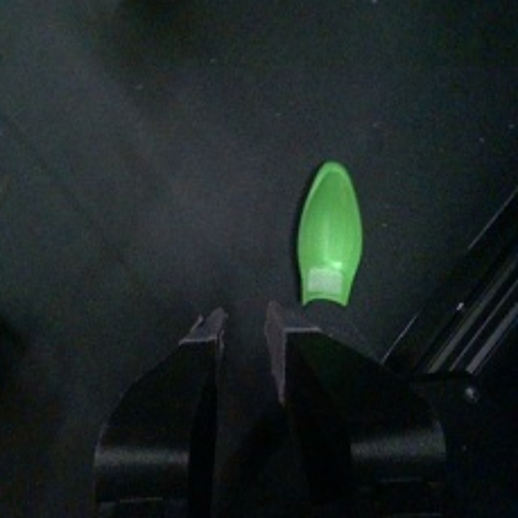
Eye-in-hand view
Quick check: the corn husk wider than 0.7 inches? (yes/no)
yes
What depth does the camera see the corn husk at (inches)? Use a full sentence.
The z-distance from the camera to the corn husk is 7.2 inches.
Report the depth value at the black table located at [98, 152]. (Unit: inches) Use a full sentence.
The range from the camera to the black table is 7.0 inches.
